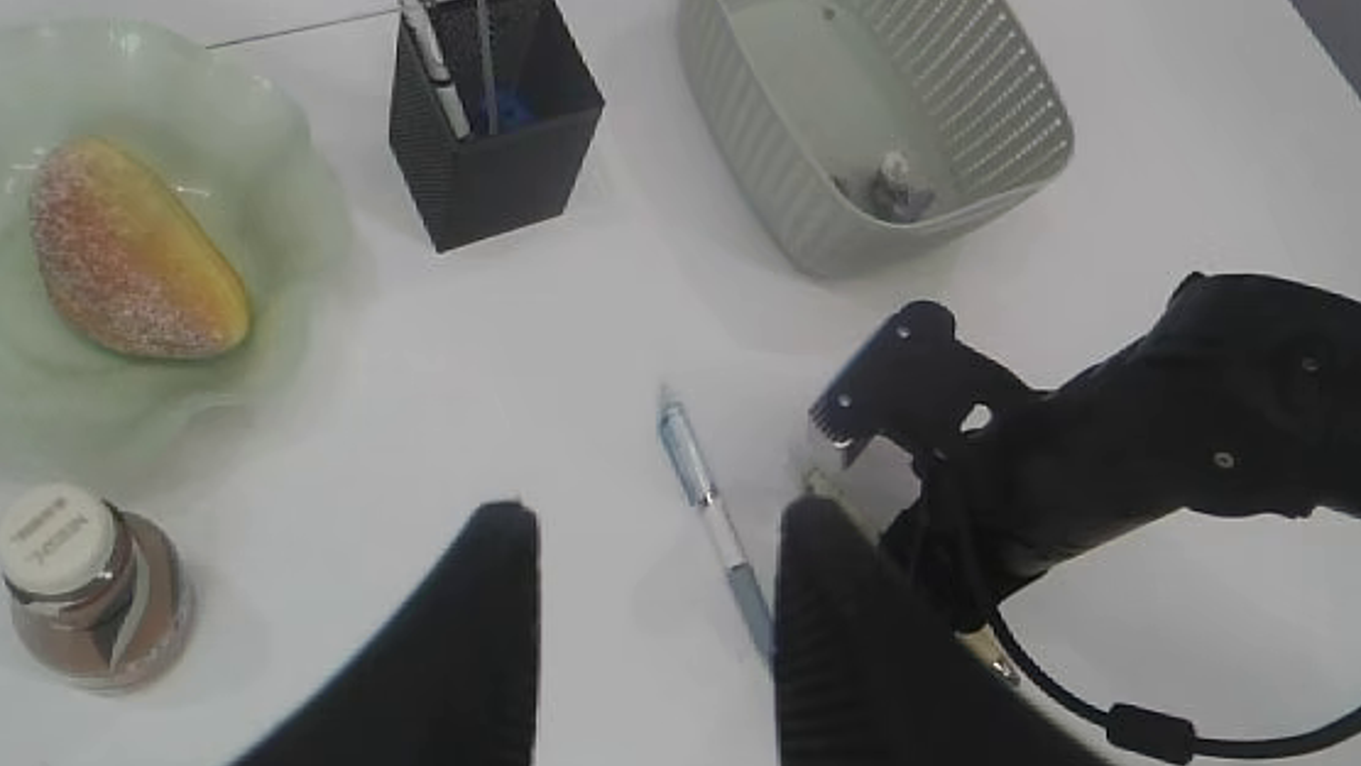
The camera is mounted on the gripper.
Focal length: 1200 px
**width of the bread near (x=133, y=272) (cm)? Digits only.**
7

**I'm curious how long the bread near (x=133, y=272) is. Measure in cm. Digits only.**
11

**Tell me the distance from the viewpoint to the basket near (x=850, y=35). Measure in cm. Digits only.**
75

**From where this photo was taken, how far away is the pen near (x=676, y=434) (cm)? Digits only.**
60

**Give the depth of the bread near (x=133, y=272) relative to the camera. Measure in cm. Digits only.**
51

